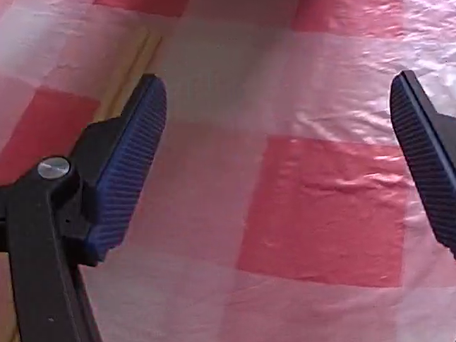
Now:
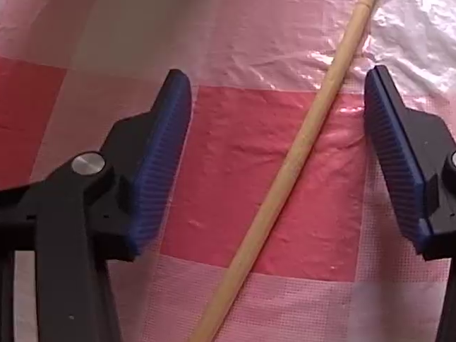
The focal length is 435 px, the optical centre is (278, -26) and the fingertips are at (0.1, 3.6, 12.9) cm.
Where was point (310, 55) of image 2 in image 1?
[360, 115]
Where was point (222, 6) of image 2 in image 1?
[284, 71]
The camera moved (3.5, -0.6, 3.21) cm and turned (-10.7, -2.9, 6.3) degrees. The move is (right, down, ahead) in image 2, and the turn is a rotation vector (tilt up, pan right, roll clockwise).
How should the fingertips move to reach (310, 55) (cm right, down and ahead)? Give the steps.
In image 1: (360, 115)
Lens distortion: small
Corrected for the turn = (360, 115) rotated by (10.7, 2.9, -6.3) degrees = (390, 20)
Parallax in x = 390 - 310 = 80 px
Pixels from centre = 390 - 278 = 112 px
Depth = (focal length * move right - pixels from centre * move ahead) / parallax = (435 * 3.5 - 112 * 3.21) / 80 = (1522.5 - 359.52) / 80 = 1162.98 / 80 = 14.5 cm
Right of the camera = (x - centre x) * depth / focal length = (310 - 278) * 14.5 / 435 = 1.1 cm
Down from the camera = (y - centre y) * depth / focal length = (55 - (-26)) * 14.5 / 435 = 2.7 cm
Offset = (right, down, depth) - fingertips = (1.1, 2.7, 14.5) - (0.1, 3.6, 12.9) = (1.0, -0.9, 1.6) cm
If I closed now, would that point be between the fingertips? no
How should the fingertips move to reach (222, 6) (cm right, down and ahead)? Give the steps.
In image 1: (284, 71)
Lens distortion: small
Corrected for the turn = (284, 71) rotated by (10.7, 2.9, -6.3) degrees = (312, -14)
Parallax in x = 312 - 222 = 90 px
Pixels from centre = 312 - 278 = 34 px
Depth = (focal length * move right - pixels from centre * move ahead) / parallax = (435 * 3.5 - 34 * 3.21) / 90 = (1522.5 - 109.14) / 90 = 1413.36 / 90 = 15.7 cm
Right of the camera = (x - centre x) * depth / focal length = (222 - 278) * 15.7 / 435 = -2.0 cm
Down from the camera = (y - centre y) * depth / focal length = (6 - (-26)) * 15.7 / 435 = 1.2 cm
Offset = (right, down, depth) - fingertips = (-2.0, 1.2, 15.7) - (0.1, 3.6, 12.9) = (-2.1, -2.4, 2.8) cm
If I closed now, would that point be between the fingertips? no
